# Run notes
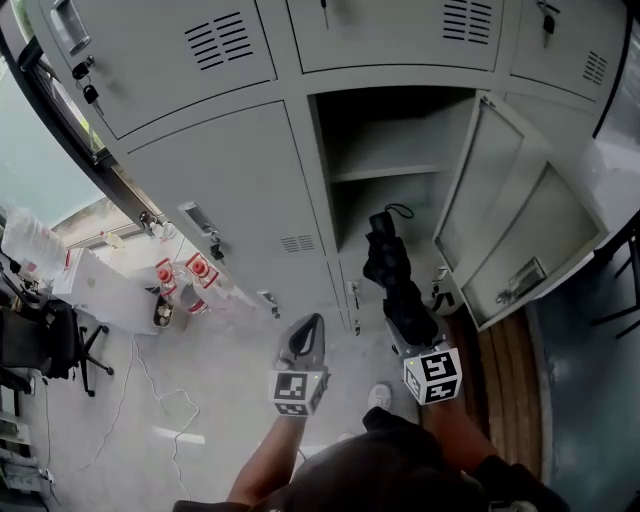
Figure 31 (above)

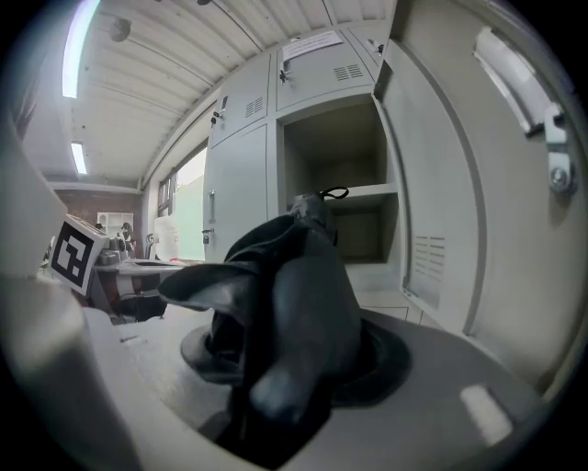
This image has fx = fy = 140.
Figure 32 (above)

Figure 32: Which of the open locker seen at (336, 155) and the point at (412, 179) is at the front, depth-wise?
the point at (412, 179)
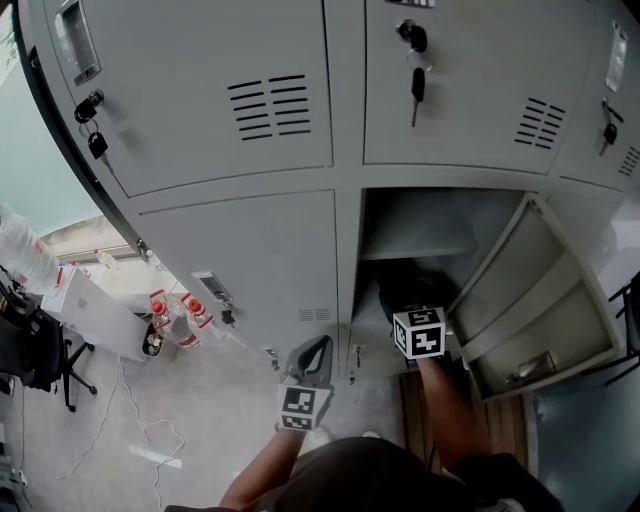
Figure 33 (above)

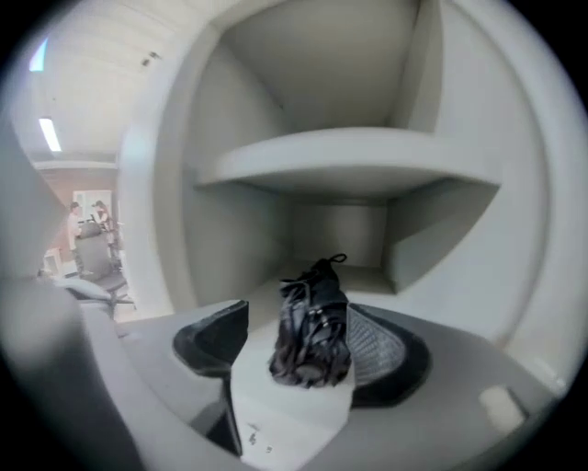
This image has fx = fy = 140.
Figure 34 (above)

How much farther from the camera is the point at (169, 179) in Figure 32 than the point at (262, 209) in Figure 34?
205.1 cm
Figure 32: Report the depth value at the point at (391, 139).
approximately 20.1 cm
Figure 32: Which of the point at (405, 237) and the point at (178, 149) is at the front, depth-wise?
the point at (405, 237)
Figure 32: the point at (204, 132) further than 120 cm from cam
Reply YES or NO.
YES
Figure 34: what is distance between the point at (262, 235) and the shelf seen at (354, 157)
approximately 23.1 cm
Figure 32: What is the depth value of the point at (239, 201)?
approximately 35.7 cm
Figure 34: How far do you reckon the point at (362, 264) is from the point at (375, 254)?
approximately 5.2 cm
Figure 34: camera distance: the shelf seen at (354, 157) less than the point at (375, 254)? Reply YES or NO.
YES
